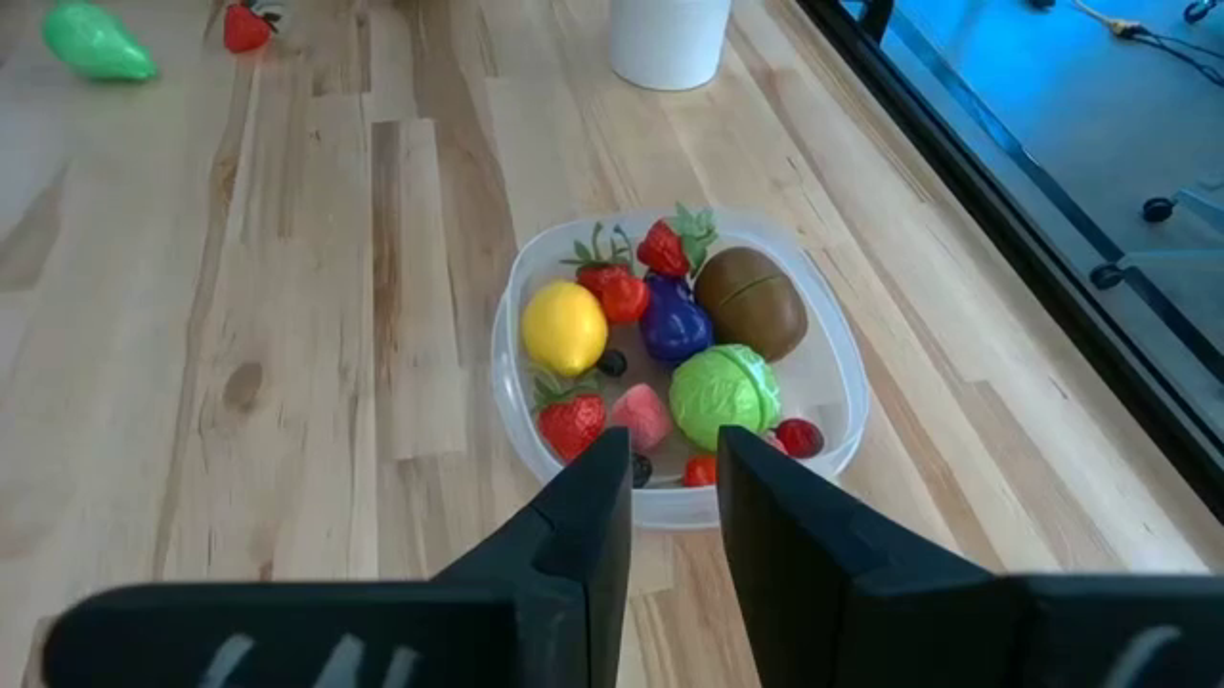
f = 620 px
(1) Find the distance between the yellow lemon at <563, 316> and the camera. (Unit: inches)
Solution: About 12.0 inches from the camera.
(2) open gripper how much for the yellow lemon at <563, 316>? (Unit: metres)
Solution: My estimate is 0.044 metres.
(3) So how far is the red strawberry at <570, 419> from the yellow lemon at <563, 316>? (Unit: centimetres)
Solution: Best guess: 5.2 centimetres.
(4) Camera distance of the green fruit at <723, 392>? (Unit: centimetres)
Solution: 28.7 centimetres.
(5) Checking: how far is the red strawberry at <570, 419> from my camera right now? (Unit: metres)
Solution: Its depth is about 0.289 metres.
